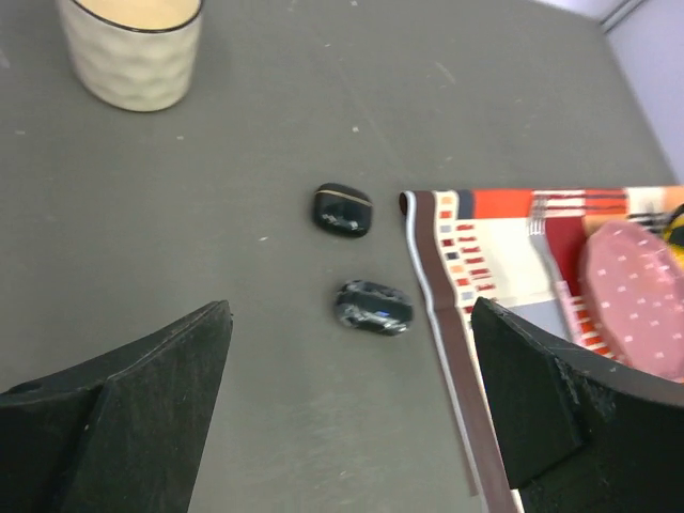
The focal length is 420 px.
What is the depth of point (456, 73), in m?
0.526
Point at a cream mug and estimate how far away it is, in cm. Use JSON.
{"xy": [131, 47], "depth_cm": 26.6}
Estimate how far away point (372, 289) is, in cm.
33.0
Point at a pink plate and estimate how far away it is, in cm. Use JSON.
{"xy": [631, 275], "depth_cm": 50.5}
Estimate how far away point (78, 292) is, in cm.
26.9
